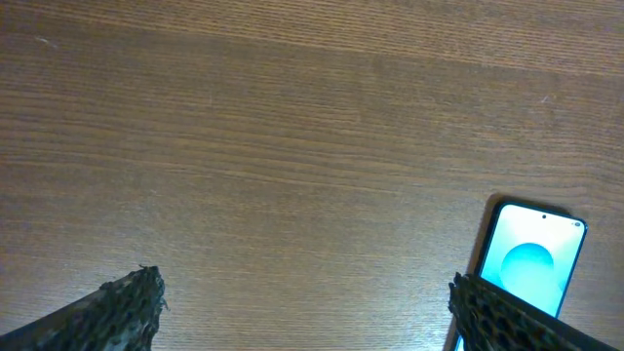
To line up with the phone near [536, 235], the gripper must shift right.
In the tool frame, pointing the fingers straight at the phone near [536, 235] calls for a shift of 18.4 cm right and 8.4 cm down.
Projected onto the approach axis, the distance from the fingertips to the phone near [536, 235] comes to 13.9 cm.
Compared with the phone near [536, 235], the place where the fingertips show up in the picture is lower.
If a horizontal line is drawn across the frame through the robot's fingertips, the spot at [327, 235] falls above it.
